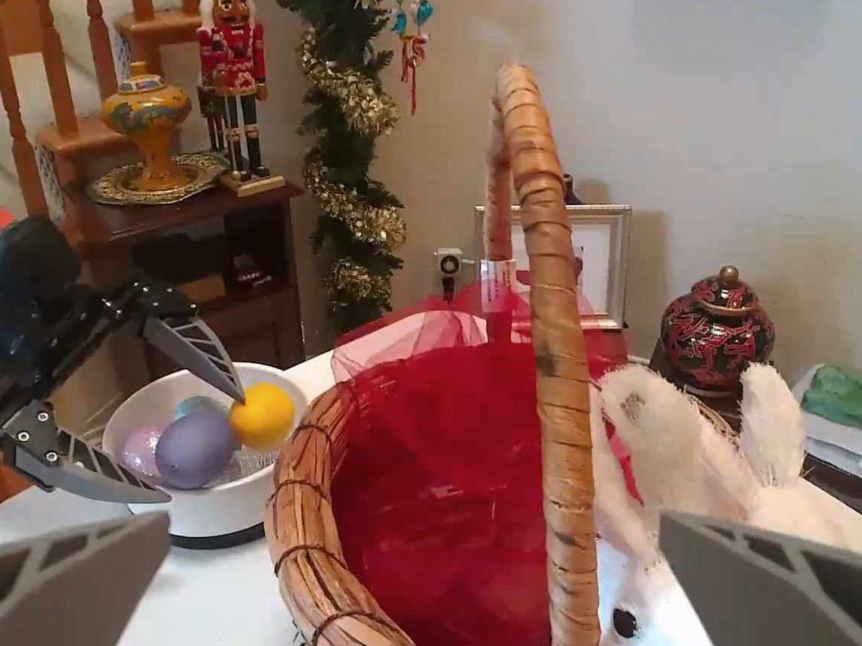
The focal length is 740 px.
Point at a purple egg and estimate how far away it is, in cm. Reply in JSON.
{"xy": [196, 448], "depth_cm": 41.0}
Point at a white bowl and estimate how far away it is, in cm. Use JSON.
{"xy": [216, 515], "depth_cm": 42.7}
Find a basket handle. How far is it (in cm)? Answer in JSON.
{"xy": [525, 166], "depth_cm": 21.9}
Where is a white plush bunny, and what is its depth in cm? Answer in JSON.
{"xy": [653, 635], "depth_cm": 20.7}
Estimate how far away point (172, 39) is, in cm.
133.7
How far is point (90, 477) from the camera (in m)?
0.37
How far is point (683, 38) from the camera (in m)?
1.38
